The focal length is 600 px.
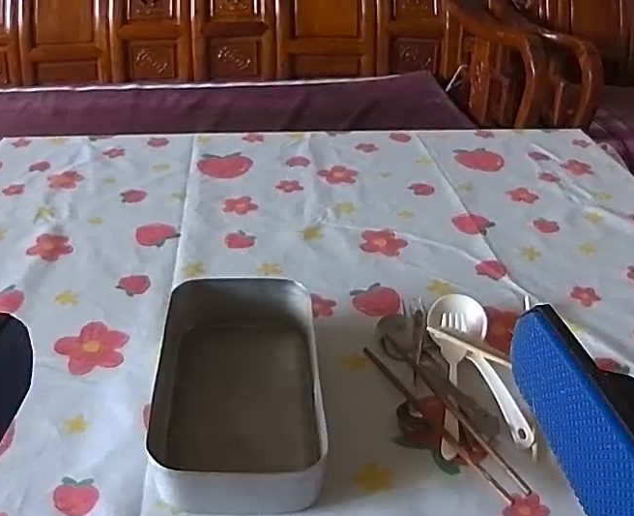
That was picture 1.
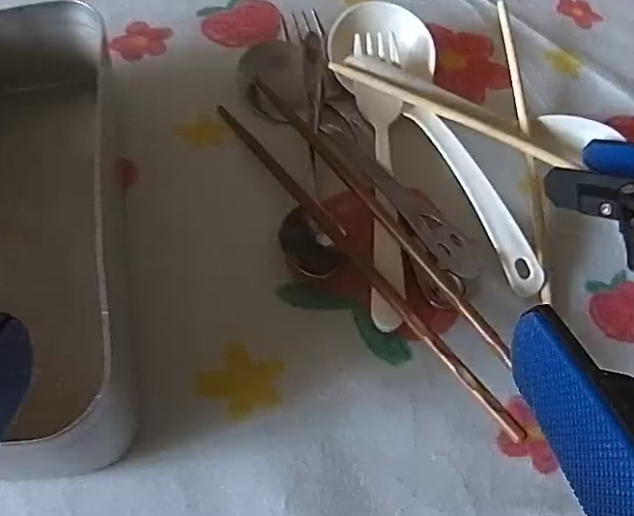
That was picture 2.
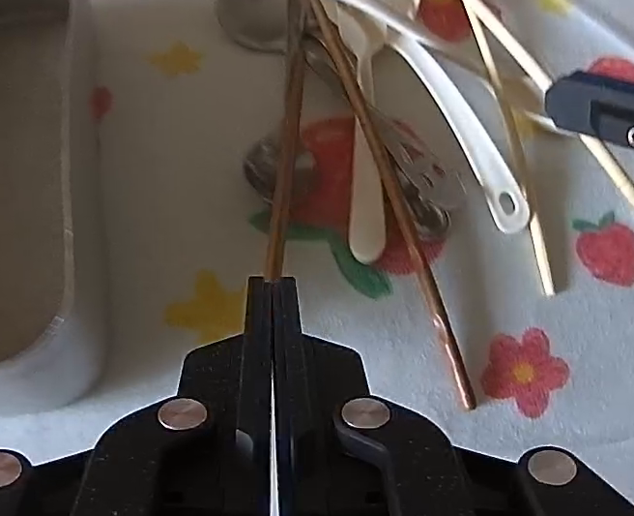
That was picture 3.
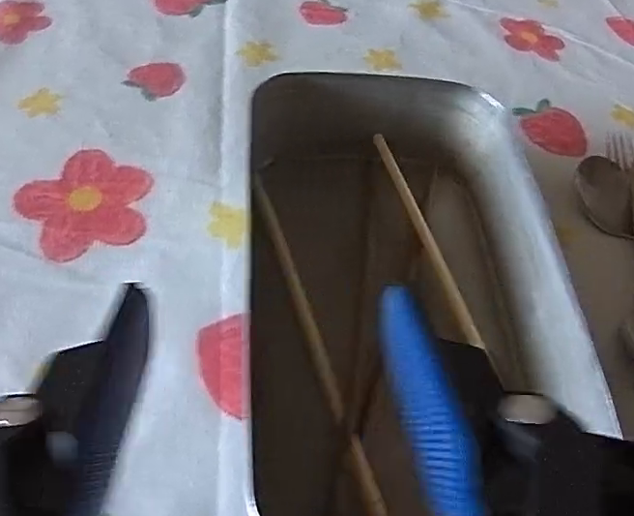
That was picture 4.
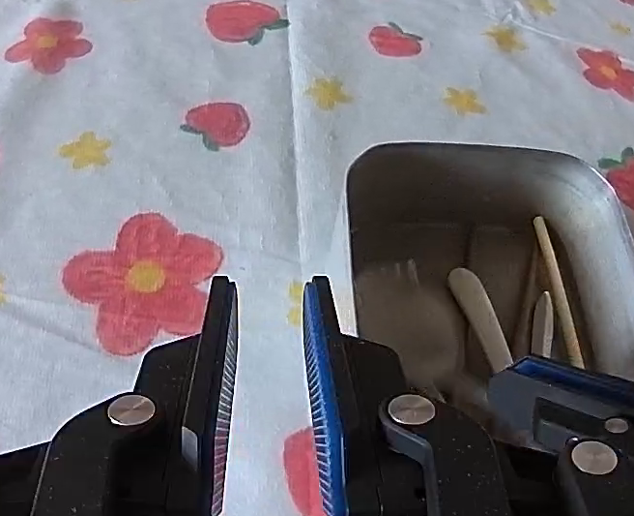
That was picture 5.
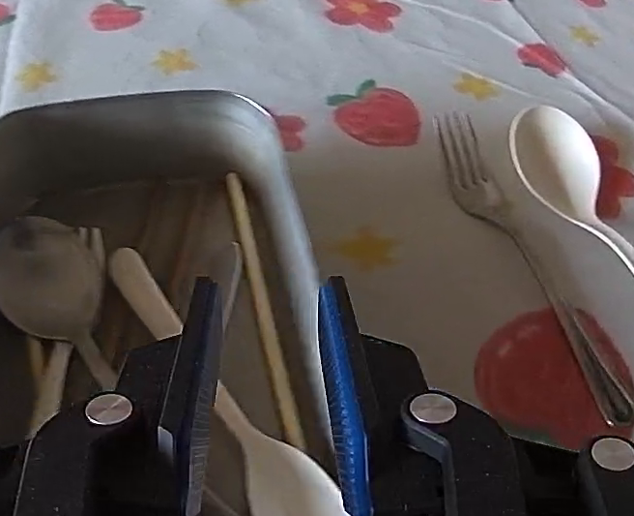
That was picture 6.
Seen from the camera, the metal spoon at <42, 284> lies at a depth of 20.7 cm.
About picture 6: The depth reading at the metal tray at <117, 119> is 23.1 cm.
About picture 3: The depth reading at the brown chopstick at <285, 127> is 25.3 cm.
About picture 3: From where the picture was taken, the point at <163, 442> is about 7.4 cm away.
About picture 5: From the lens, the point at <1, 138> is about 28.2 cm away.
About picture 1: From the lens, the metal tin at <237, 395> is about 49.2 cm away.
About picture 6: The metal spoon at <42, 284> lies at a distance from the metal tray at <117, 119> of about 7.5 cm.
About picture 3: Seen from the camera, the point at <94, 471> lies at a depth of 6.7 cm.
